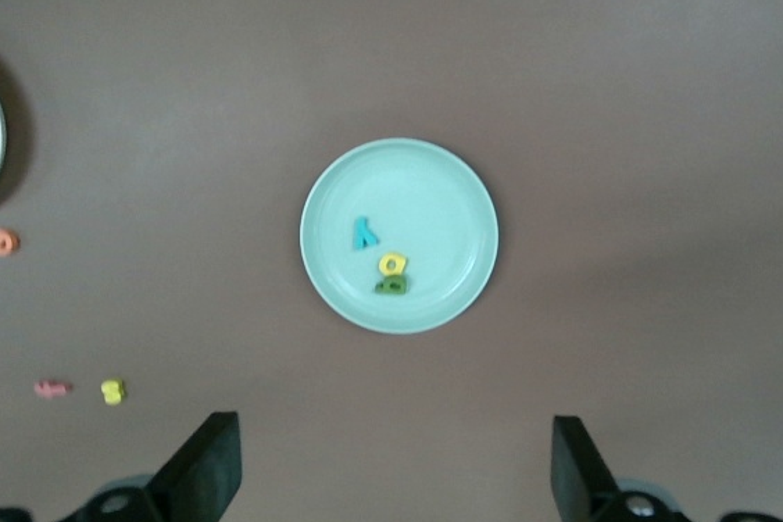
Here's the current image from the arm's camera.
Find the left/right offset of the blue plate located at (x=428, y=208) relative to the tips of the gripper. Approximately 0.6 centimetres to the right.
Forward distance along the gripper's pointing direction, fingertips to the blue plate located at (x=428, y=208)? 39.5 centimetres or so.
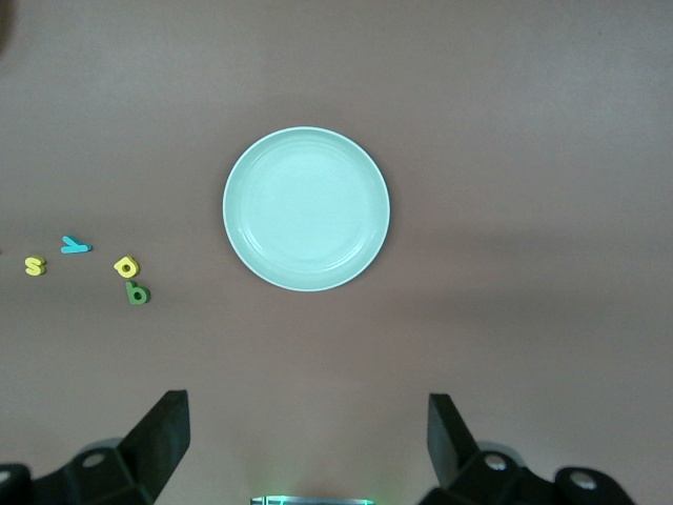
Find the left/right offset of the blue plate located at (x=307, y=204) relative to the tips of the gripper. Approximately 2.5 centimetres to the left.
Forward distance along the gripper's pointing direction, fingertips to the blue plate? 34.8 centimetres or so.
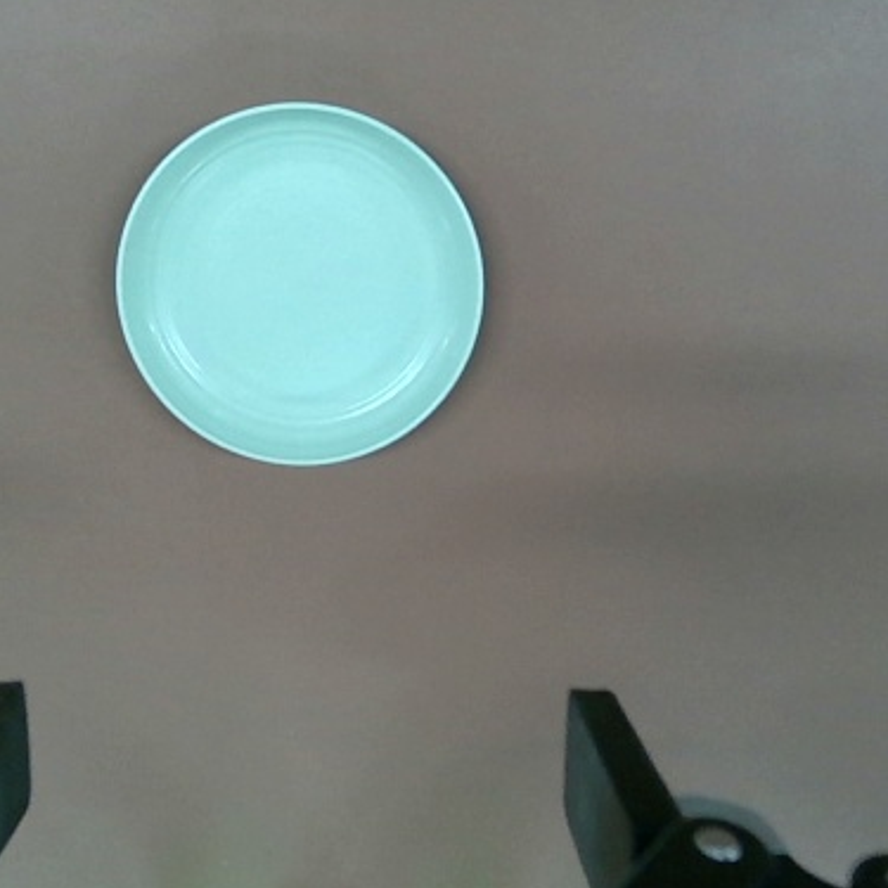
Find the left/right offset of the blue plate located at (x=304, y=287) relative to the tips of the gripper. Approximately 2.0 centimetres to the left.
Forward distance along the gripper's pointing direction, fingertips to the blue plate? 36.1 centimetres or so.
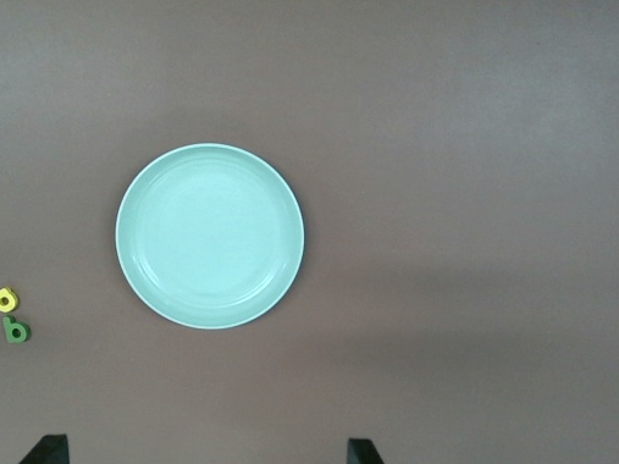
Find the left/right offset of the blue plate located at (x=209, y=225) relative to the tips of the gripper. Approximately 2.3 centimetres to the left.
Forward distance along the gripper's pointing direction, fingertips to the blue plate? 36.0 centimetres or so.
